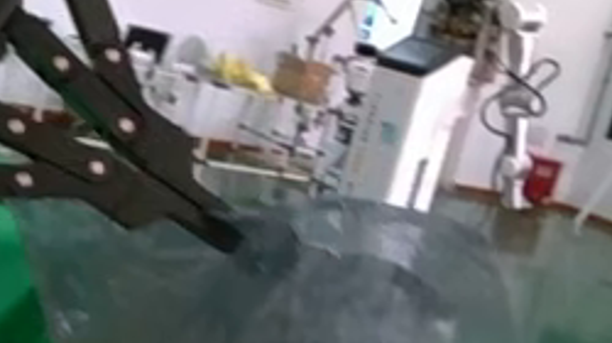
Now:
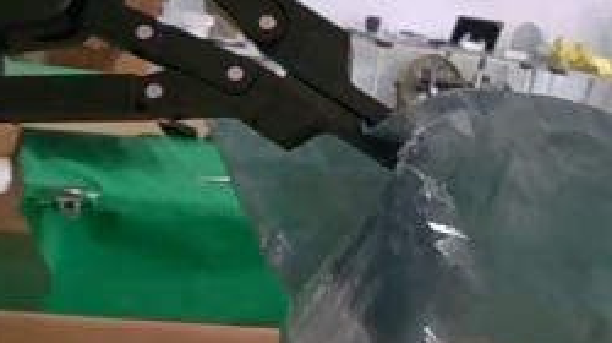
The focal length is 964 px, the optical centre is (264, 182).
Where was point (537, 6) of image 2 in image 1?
[202, 20]
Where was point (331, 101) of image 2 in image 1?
[178, 195]
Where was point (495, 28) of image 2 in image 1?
[164, 39]
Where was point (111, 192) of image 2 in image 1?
out of view
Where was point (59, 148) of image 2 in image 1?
out of view
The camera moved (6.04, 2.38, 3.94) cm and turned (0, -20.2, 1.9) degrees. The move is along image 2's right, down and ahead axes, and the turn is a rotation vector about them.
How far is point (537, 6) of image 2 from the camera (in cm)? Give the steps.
Match in image 1: (202, 20)
Lens distortion: small
With the camera's turn undone = (202, 20) rotated by (0, 20.2, -1.9) degrees = (544, 10)
Parallax in x = 544 - 537 = 7 px, too small to triangulate
Depth by eye ~ 593.2 cm
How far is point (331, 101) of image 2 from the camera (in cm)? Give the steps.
Match in image 1: (178, 195)
Lens distortion: small
With the camera's turn undone = (178, 195) rotated by (0, 20.2, -1.9) degrees = (525, 193)
Parallax in x = 525 - 331 = 194 px
Pixels from centre = 525 - 264 = 261 px
Depth = (focal length * move right - pixels from centre * move ahead) / parallax = (964 * 6.04 - 261 * 3.94) / 194 = (5822.56 - 1028.34) / 194 = 4794.22 / 194 = 24.7 cm
